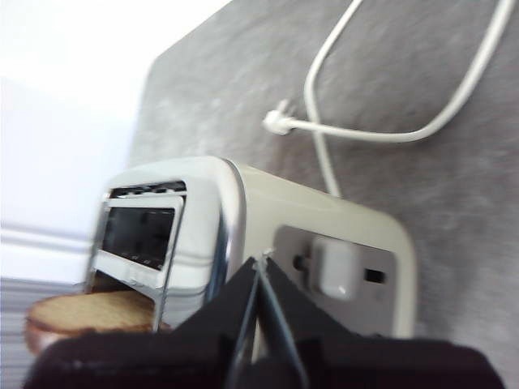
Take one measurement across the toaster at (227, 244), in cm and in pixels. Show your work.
Real span ~ 26.1 cm
Edge pixels: (93, 241), (412, 249)
Apparent span = sqrt((412 - 93)**2 + (249 - 241)**2) = 319 px
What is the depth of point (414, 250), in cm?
28.5
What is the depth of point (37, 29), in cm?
80.6
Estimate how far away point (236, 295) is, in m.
0.098
